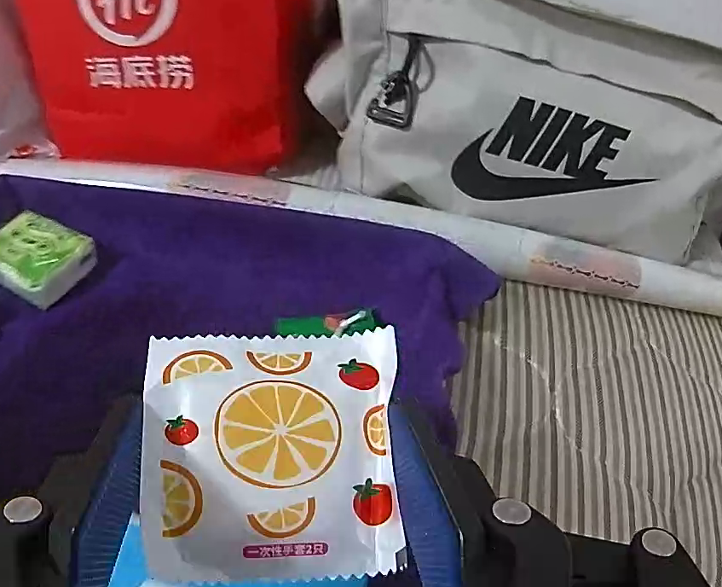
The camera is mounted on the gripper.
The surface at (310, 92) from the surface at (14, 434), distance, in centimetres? 30.1 centimetres
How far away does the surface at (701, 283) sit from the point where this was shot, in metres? 0.326 metres
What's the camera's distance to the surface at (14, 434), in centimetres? 21.9 centimetres
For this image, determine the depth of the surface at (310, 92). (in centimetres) 36.6 centimetres
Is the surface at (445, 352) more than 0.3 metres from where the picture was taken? No
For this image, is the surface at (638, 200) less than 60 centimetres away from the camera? Yes
